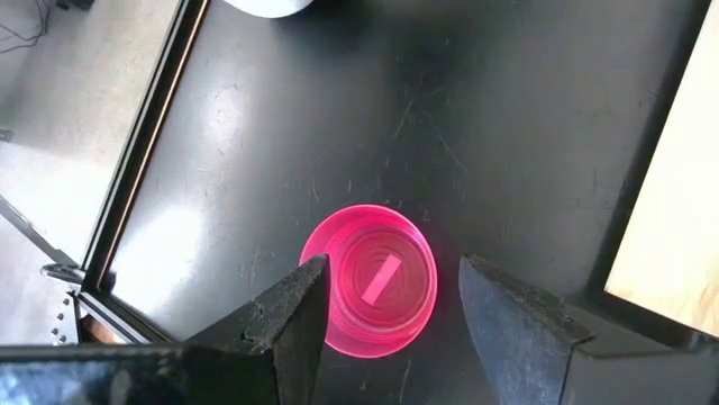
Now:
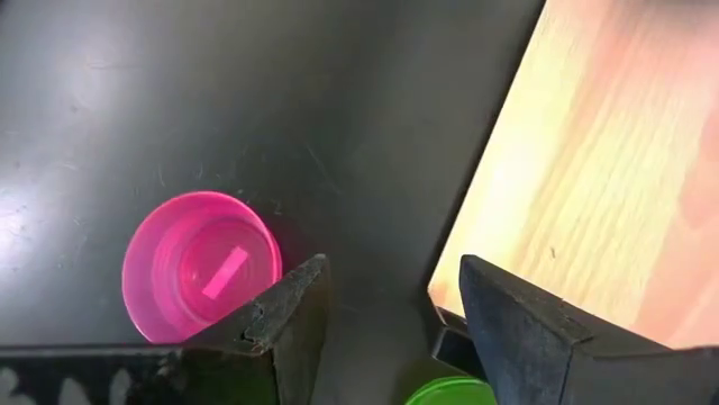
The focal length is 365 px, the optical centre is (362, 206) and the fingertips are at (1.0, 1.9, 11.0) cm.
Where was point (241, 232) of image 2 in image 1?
[394, 238]
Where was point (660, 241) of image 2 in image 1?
out of view
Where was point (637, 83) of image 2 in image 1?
out of view
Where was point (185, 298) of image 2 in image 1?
[347, 304]
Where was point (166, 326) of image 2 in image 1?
[340, 333]
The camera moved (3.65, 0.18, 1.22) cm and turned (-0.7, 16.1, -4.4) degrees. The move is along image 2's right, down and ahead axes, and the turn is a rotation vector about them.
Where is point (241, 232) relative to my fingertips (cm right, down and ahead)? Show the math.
In image 1: (394, 238)
Lens distortion: small
Without the rotation = (394, 238) rotated by (0.7, -16.1, 4.4) degrees = (288, 232)
Shift in x = 288 - 241 = 47 px
Pixels from centre = 288 - 362 = -74 px
Depth = (focal length * move right - pixels from centre * move ahead) / shift = (365 * 3.65 - (-74) * 1.22) / 47 = (1332.25 - (-90.28)) / 47 = 1422.53 / 47 = 30.3 cm
Right of the camera = (x - centre x) * depth / focal length = (241 - 362) * 30.3 / 365 = -10.0 cm
Down from the camera = (y - centre y) * depth / focal length = (232 - 206) * 30.3 / 365 = 2.2 cm
From the fingertips = (right, down, depth) - fingertips = (-10.0, 2.2, 30.3) - (1.0, 1.9, 11.0) = (-11.0, 0.3, 19.3) cm
Between the fingers? no
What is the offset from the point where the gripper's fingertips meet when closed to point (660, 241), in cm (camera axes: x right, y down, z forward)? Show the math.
In image 1: out of view, so can't triangulate
Estimated depth ~ 23.2 cm
Right of the camera ~ 19.2 cm
Down from the camera ~ 2.2 cm
From the fingertips = (right, down, depth) - fingertips = (19.2, 2.2, 23.2) - (1.0, 1.9, 11.0) = (18.2, 0.3, 12.2) cm
Between the fingers? no
